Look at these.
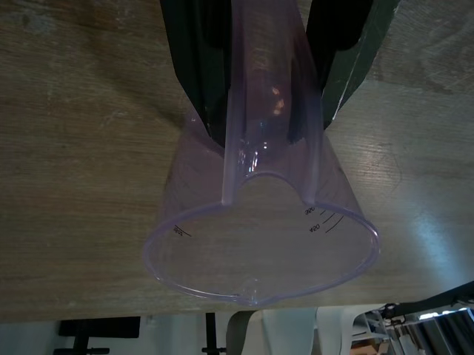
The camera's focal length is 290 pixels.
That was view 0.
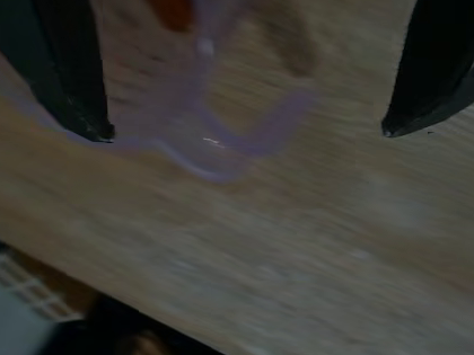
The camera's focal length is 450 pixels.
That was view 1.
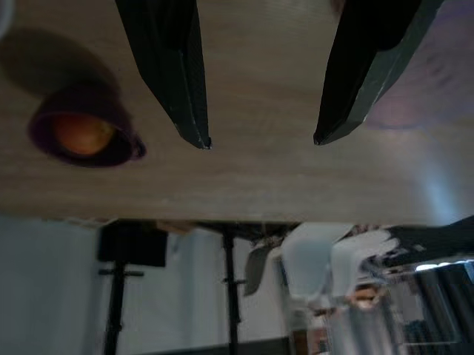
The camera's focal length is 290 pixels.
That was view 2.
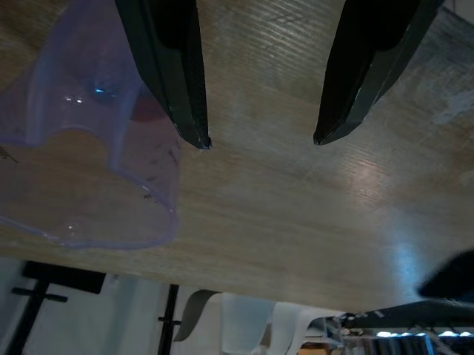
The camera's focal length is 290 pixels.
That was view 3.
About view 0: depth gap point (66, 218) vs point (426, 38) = 105 millimetres
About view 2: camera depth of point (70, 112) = 241 millimetres
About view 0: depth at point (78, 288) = 435 millimetres
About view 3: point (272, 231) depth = 401 millimetres
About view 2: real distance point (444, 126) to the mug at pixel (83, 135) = 462 millimetres
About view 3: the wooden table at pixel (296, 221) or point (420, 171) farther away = the wooden table at pixel (296, 221)
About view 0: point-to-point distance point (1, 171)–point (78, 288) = 280 millimetres
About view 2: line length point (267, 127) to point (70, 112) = 232 millimetres
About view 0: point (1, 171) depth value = 218 millimetres
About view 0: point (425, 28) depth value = 169 millimetres
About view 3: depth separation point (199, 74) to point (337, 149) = 165 millimetres
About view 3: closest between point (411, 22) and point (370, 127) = point (411, 22)
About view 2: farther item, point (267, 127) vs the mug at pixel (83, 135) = point (267, 127)
